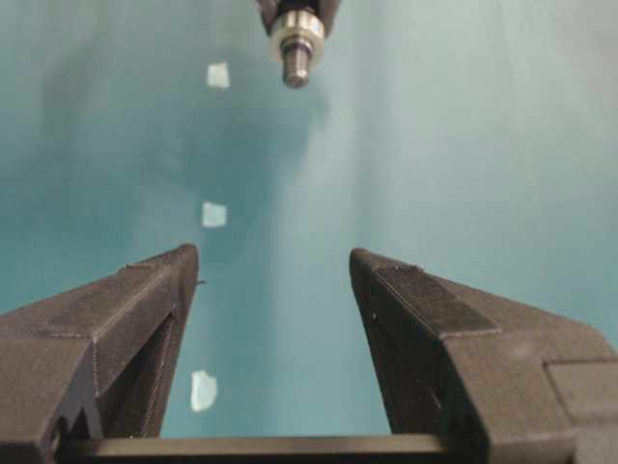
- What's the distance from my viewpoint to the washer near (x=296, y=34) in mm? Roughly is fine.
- approx. 267 mm
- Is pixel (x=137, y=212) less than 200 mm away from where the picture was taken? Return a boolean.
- false
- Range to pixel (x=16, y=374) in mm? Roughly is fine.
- approx. 76 mm
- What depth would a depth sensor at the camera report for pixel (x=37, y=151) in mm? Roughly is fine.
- approx. 334 mm
